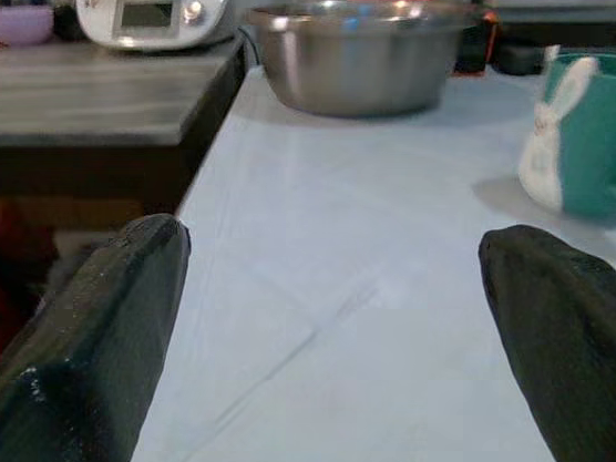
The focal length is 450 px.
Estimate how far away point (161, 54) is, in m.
0.829
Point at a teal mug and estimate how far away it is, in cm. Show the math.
Pixel: (579, 167)
Edges: (579, 54), (579, 215)
Size in pixels = 215 − 54 = 161 px
True size ≈ 10.3 cm
Distance from the camera = focal length × true size / size in pixels = 450 × 10.3 / 161 = 28.8 cm
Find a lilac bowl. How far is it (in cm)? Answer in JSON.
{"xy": [13, 26], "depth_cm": 91.2}
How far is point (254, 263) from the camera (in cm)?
27.6
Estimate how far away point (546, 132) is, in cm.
29.7
